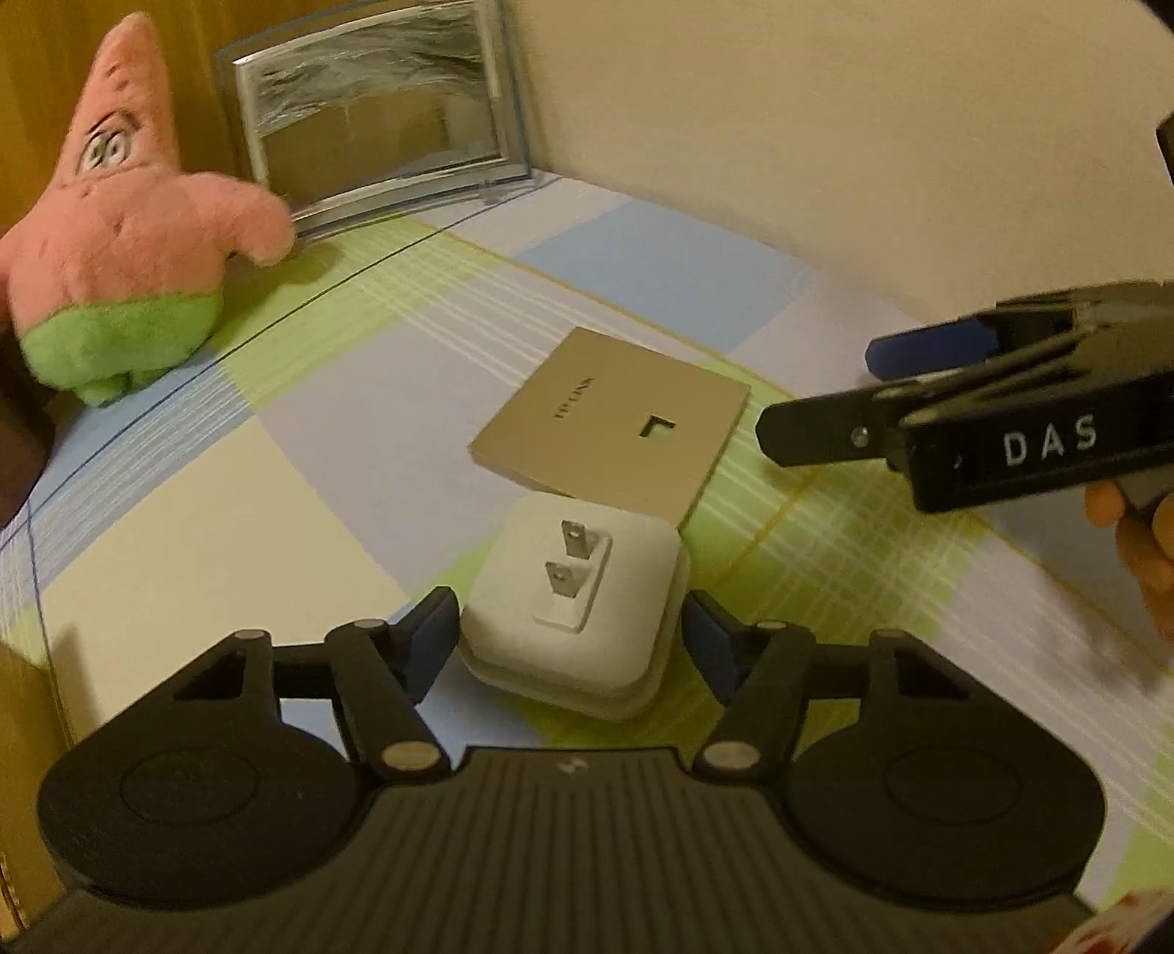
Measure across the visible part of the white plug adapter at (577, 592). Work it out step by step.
Real size ≈ 5.9 cm
Opposite edges: (545, 701), (603, 506)
Apparent size = sqrt((603 - 545)^2 + (701 - 506)^2) = 203 px
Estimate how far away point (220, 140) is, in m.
0.290
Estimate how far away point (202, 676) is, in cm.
7.1
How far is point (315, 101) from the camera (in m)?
0.296
